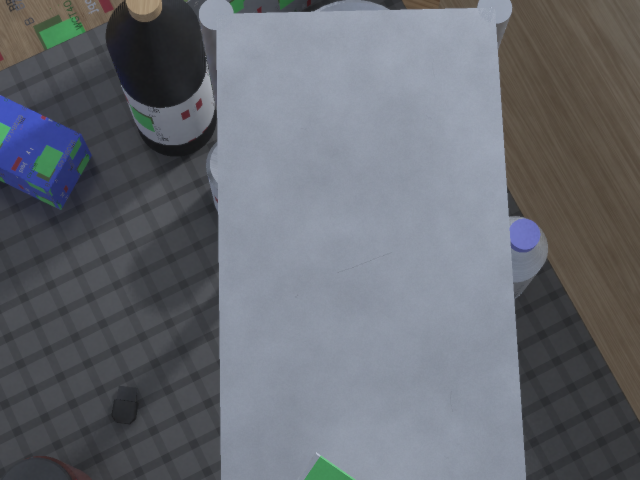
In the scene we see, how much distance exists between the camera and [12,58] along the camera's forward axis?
2.401 metres

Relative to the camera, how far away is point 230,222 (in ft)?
2.502

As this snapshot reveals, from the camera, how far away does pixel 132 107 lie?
52.52 inches

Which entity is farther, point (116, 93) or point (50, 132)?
point (116, 93)

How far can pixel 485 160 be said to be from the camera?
2.538ft

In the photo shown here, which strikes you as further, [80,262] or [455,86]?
[80,262]

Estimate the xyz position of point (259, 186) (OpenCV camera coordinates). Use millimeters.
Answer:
(-35, -31, 768)

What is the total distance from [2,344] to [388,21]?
74.3 cm

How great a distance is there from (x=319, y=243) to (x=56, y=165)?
2.181 ft

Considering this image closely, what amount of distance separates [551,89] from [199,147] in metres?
0.501

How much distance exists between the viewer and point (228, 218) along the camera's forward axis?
763mm

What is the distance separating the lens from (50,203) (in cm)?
141.8

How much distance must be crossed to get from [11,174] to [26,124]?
54 mm

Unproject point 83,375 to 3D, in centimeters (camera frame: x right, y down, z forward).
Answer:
(-24.7, 14.1, 138.3)

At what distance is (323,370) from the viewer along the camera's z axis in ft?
2.435

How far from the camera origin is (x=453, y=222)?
764 mm

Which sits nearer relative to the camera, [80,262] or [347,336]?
[347,336]

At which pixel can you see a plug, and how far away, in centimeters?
(125, 405), 136.4 centimeters
